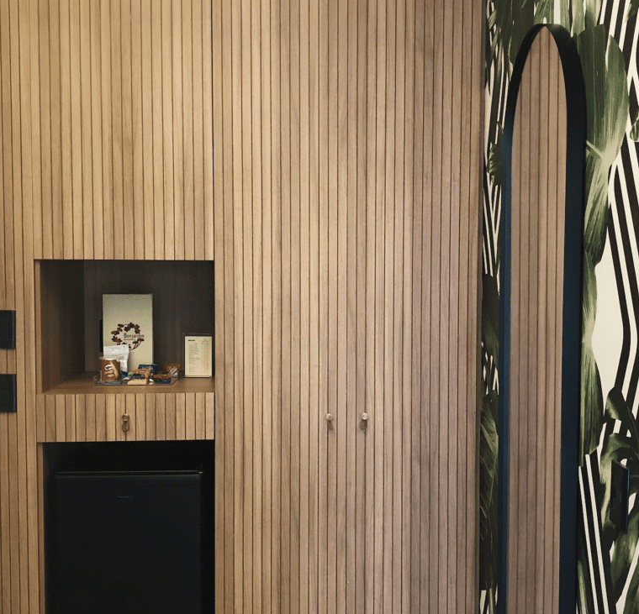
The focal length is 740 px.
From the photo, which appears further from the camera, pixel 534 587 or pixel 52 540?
pixel 52 540

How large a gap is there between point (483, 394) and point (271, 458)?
0.75 metres

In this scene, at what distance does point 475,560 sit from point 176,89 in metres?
1.88

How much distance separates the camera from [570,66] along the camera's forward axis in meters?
1.58

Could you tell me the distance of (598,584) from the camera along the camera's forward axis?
4.84ft

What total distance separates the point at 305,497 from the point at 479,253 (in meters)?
1.02

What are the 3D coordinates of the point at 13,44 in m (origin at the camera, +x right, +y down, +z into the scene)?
(-0.99, -0.85, 2.45)

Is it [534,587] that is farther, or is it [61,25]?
[61,25]

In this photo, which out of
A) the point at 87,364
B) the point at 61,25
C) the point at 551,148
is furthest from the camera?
the point at 87,364

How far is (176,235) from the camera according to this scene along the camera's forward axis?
2.48 metres

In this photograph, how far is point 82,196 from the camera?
2472 mm

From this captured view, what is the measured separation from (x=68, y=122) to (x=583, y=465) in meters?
1.90

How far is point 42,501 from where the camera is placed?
253 cm

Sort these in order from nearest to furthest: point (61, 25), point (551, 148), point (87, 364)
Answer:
point (551, 148) < point (61, 25) < point (87, 364)

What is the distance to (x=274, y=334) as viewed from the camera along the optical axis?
8.18 ft

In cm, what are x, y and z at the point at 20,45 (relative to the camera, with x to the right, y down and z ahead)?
(-97, -85, 245)

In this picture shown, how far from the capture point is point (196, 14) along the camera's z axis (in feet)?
7.99

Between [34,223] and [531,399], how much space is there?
1.67 metres

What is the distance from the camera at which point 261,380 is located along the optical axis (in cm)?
250

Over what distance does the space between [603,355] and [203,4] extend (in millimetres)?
1743

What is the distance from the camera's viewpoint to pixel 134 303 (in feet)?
9.12

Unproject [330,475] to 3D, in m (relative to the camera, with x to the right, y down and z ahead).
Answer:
(0.04, 0.57, 2.51)
